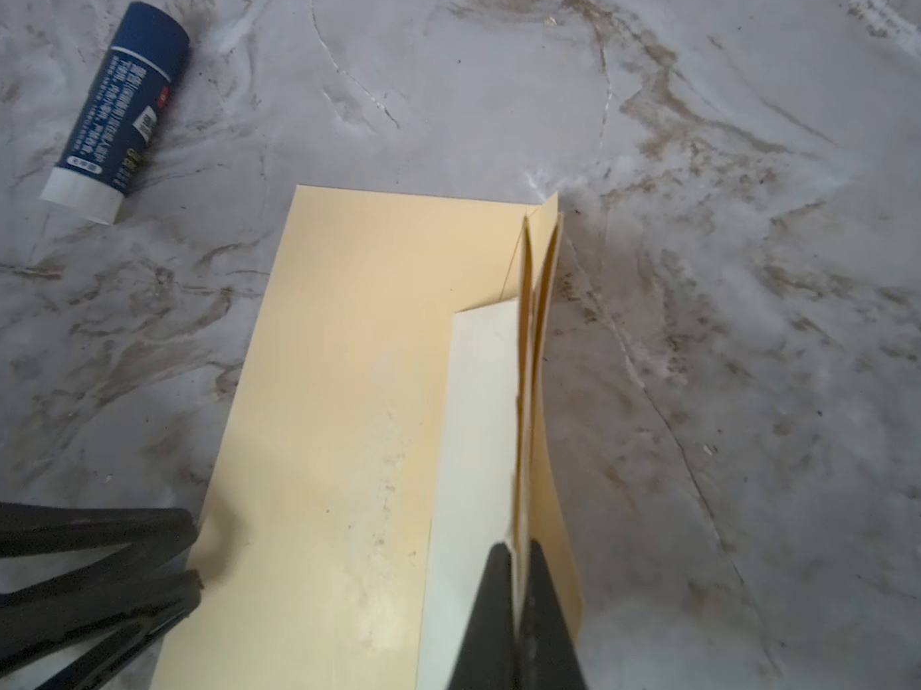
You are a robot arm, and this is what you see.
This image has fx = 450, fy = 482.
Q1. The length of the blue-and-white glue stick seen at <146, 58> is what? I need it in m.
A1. ~0.098 m

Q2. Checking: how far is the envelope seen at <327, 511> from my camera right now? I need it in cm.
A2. ~15.9 cm

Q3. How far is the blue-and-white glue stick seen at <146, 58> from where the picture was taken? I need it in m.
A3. ~0.210 m

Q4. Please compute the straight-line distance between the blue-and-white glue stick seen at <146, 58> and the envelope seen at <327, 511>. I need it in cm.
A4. ~21.4 cm

